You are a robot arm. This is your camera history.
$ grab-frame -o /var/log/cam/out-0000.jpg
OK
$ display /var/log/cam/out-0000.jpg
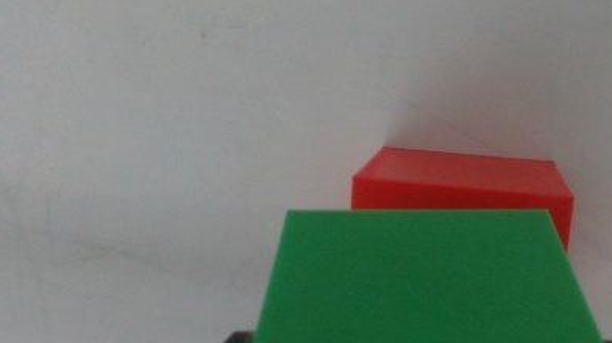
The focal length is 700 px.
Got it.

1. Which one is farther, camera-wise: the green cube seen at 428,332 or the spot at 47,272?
spot at 47,272
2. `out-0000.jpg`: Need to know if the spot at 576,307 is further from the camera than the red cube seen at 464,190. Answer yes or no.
No.
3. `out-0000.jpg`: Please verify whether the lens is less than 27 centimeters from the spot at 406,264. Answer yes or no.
Yes.
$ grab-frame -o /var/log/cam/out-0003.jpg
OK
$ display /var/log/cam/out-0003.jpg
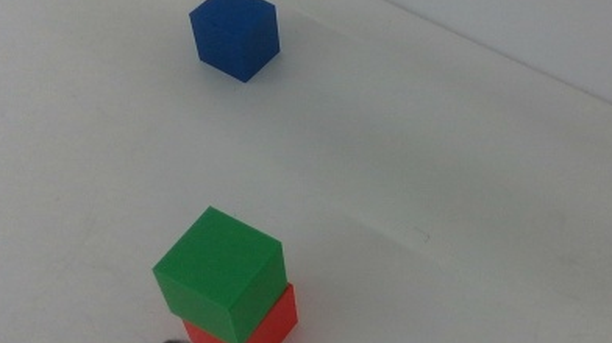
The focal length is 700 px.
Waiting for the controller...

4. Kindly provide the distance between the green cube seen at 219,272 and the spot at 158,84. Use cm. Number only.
27.5
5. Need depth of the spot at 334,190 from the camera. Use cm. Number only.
54.6
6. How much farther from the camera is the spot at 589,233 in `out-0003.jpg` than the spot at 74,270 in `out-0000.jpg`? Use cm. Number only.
28.8
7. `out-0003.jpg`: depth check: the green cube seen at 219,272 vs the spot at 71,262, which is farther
spot at 71,262
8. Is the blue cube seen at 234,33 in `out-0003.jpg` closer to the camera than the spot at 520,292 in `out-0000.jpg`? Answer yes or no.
No.
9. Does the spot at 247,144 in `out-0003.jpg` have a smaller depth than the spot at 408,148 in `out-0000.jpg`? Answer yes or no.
No.
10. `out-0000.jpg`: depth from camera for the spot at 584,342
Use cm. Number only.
9.9
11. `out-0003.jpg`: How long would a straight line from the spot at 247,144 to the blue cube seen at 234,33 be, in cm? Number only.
9.0
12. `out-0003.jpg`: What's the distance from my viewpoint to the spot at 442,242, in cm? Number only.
51.4
